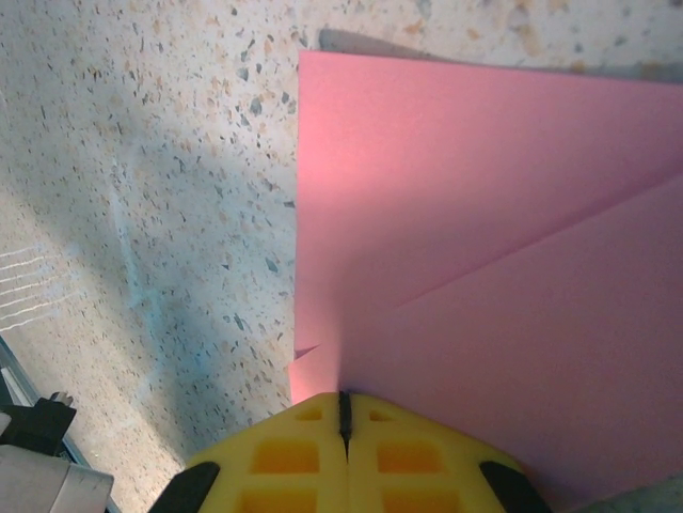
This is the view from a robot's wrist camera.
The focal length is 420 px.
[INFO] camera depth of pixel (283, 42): 7.6 centimetres
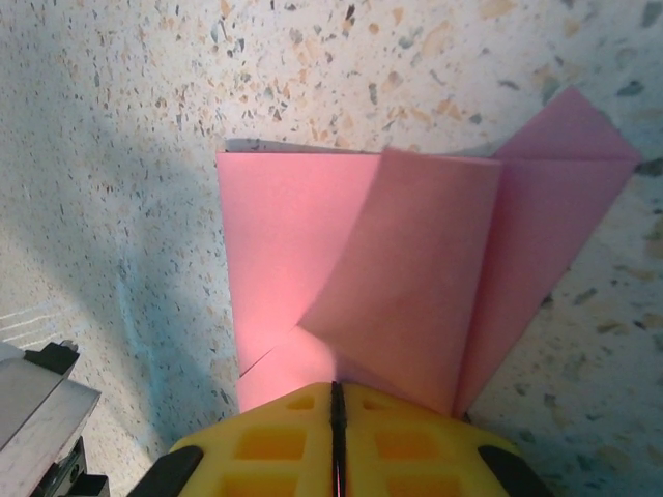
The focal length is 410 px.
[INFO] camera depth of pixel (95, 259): 18.3 centimetres
